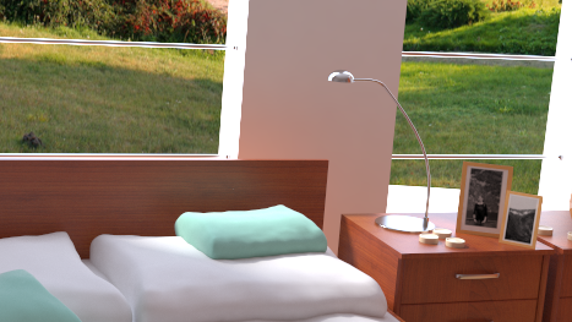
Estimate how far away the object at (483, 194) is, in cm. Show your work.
Edge pixels: (487, 162), (479, 235)
True size ~ 19.4 cm
Size in the image = sqrt((487 - 479)**2 + (235 - 162)**2) = 73 px
Focal length ~ 1090 px
Distance = focal length * true size / size in the image = 1090 * 19.4 / 73 = 289.7 cm
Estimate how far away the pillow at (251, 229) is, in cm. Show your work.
Edge pixels: (177, 236), (318, 226)
True size ~ 36.2 cm
Size in the image = sqrt((318 - 177)**2 + (236 - 226)**2) = 141 px
Distance = focal length * true size / size in the image = 1090 * 36.2 / 141 = 279.8 cm
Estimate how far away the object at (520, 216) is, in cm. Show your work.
Edge pixels: (526, 193), (517, 247)
True size ~ 14.1 cm
Size in the image = sqrt((526 - 517)**2 + (247 - 193)**2) = 55 px
Distance = focal length * true size / size in the image = 1090 * 14.1 / 55 = 279.4 cm
